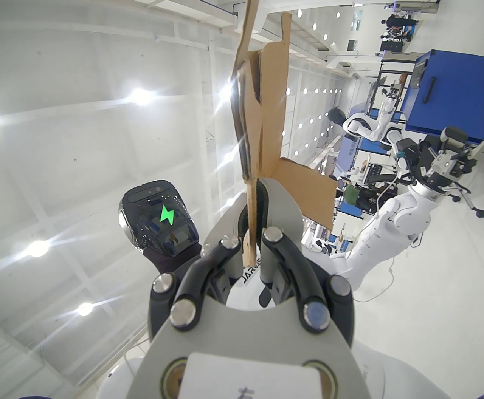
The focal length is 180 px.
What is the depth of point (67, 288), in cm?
349.1
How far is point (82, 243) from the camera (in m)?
3.634
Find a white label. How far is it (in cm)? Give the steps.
Pixel: (214, 377)
Edge pixels: (183, 375), (319, 375)
Span in pixels = 319 − 183 = 136 px
True span ≈ 3.6 cm
Distance = focal length × true span ÷ span in pixels = 180 × 3.6 ÷ 136 = 4.8 cm
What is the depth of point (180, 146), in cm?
463.8
